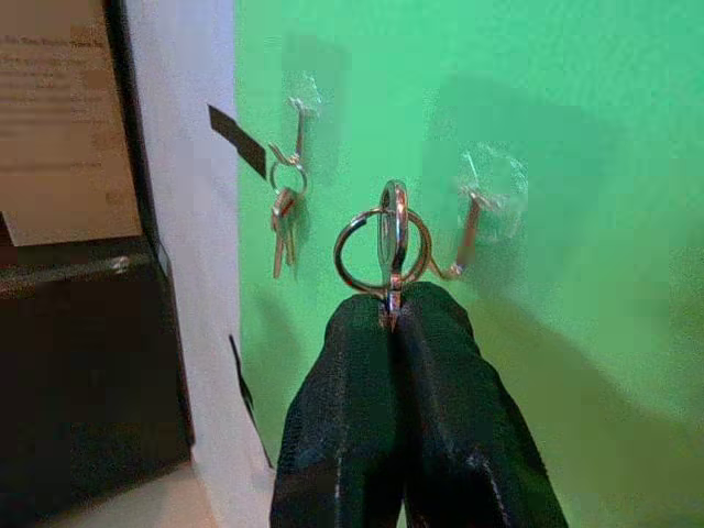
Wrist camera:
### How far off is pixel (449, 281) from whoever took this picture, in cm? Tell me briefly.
From where the picture was taken, pixel (449, 281) is about 13.1 cm away.

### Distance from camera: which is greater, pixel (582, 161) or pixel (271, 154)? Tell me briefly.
Measured from the camera, the farther of pixel (582, 161) and pixel (271, 154) is pixel (271, 154).

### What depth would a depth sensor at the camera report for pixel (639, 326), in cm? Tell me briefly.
The camera sees pixel (639, 326) at a depth of 9.0 cm.

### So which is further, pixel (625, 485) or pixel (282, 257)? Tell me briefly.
Between pixel (625, 485) and pixel (282, 257), the one lying at greater depth is pixel (282, 257).

